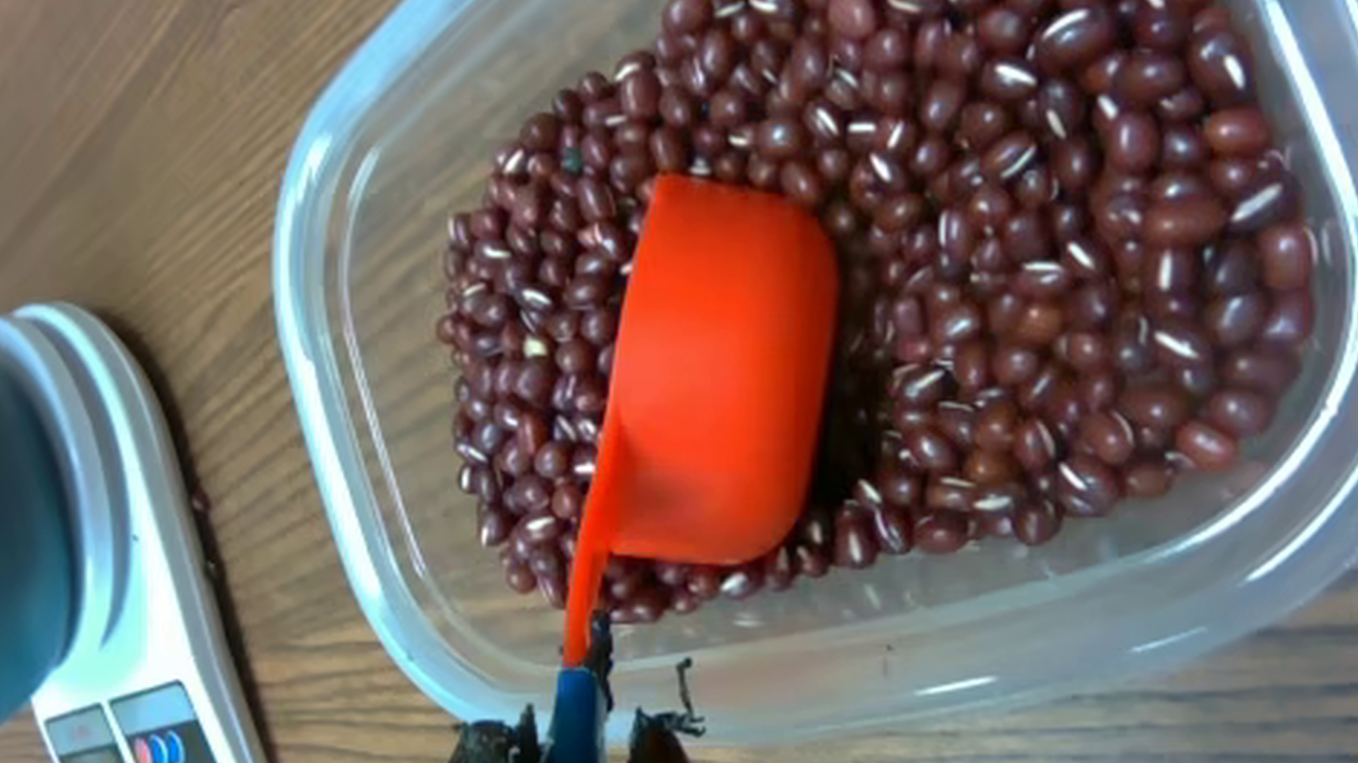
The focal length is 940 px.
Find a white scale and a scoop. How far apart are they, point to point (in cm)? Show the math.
White scale: at (137, 706), depth ~ 35.3 cm
Scoop: at (709, 432), depth ~ 12.8 cm
Gap across the image ~ 21.6 cm
Depth gap = 35.3 - 12.8 = 22.5 cm
Total distance = sqrt(gap across the image**2 + depth gap**2) = sqrt(21.6**2 + 22.5**2) = 31.2 cm
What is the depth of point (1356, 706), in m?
0.140
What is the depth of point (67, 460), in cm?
31.9
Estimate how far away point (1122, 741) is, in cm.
16.1
